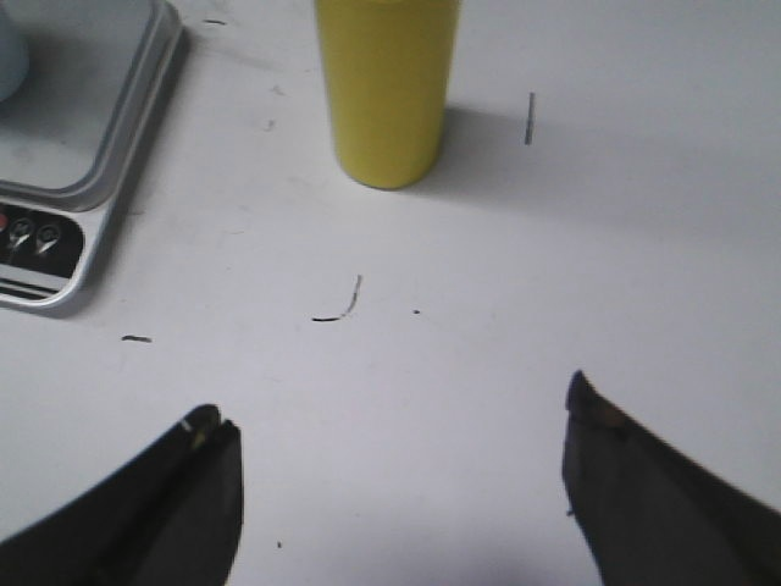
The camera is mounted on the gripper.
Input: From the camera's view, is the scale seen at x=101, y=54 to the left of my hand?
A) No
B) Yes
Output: B
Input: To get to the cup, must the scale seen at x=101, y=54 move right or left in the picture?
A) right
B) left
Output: A
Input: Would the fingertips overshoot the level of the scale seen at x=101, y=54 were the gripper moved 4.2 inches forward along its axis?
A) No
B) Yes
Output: A
